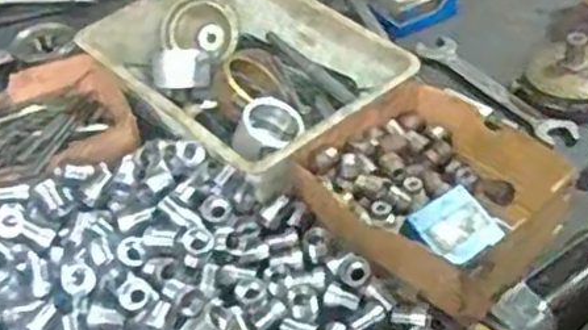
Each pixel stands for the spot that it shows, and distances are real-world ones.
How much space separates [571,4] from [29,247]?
54.7cm

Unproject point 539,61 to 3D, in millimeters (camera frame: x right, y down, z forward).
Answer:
(207, -88, 702)

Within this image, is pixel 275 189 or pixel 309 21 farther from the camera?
pixel 309 21

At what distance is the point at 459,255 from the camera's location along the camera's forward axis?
1.798 ft

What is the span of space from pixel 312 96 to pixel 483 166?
0.153 m

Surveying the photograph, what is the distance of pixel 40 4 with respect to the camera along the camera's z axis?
878 millimetres

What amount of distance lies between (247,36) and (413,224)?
289 mm

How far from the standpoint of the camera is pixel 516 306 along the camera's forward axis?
337 millimetres

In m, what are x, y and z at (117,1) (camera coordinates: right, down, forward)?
(-0.179, -0.166, 0.855)

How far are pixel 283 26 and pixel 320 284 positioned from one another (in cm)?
27.6

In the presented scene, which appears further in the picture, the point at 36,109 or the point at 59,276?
the point at 36,109

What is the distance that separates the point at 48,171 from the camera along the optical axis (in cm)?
62.1

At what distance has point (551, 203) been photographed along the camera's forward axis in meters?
0.547

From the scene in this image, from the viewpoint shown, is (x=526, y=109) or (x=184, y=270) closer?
(x=184, y=270)

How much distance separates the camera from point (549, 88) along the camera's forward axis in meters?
0.687

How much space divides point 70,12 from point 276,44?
0.231 m

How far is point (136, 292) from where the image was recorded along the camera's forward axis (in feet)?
1.783

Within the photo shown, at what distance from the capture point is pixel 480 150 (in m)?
0.629

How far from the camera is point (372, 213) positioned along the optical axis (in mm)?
602

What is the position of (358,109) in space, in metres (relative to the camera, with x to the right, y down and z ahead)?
(0.047, -0.041, 0.614)

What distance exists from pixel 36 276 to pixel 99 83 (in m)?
0.221
